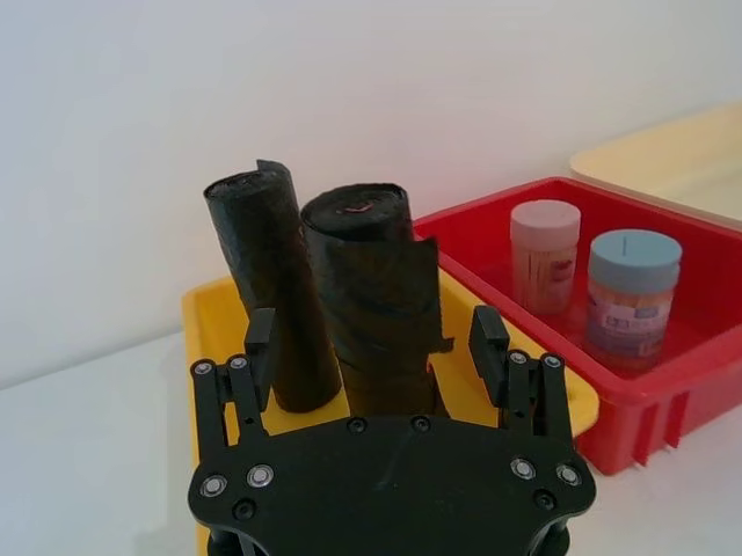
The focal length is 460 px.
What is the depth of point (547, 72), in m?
0.479
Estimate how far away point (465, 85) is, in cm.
45.2
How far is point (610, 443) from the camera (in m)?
0.228
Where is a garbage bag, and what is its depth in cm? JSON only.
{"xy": [377, 304], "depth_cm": 18.0}
